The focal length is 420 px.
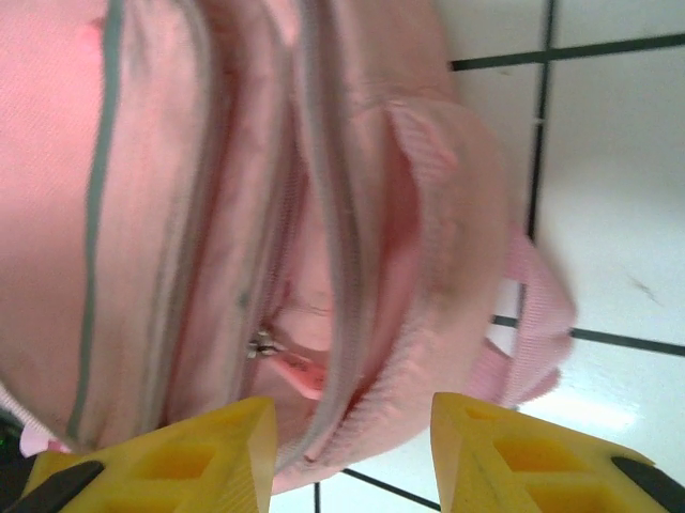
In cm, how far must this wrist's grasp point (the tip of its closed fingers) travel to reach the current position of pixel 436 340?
4.4

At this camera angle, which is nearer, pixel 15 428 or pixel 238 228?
pixel 238 228

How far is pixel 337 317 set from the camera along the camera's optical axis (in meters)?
0.120

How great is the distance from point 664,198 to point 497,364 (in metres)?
0.085

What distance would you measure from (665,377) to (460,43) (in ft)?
0.469

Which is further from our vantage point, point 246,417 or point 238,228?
point 238,228

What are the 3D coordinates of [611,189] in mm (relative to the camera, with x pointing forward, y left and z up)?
(145, -93, 25)

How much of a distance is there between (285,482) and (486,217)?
0.121 m

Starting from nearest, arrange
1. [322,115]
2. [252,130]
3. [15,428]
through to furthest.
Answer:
1. [322,115]
2. [252,130]
3. [15,428]

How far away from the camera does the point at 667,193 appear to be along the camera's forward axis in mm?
138

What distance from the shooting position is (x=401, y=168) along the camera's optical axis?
0.125 m

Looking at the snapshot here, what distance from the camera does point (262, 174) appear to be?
14.4 centimetres

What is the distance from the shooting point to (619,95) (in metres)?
0.139

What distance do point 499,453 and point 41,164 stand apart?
8.65 inches

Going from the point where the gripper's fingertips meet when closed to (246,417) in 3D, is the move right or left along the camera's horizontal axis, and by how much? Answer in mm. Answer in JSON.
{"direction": "left", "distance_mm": 20}

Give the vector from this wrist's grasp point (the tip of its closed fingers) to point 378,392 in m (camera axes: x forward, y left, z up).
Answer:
(0.038, -0.009, -0.007)

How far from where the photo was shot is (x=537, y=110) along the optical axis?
0.500 ft

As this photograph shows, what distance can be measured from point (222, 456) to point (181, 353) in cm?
11.7

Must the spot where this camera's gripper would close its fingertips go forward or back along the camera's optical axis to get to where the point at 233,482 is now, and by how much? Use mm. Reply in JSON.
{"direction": "back", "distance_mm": 29}

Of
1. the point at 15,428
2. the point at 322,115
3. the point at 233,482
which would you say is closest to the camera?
the point at 233,482

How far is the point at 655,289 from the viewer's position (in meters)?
0.144

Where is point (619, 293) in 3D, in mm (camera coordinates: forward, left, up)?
(150, -99, -12)

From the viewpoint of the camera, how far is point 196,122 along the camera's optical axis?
0.147 meters

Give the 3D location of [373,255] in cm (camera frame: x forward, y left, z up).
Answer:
(12.6, -0.9, 0.2)

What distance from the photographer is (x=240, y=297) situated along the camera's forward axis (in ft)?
0.512

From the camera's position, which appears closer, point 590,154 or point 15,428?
point 590,154

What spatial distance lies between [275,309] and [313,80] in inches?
3.32
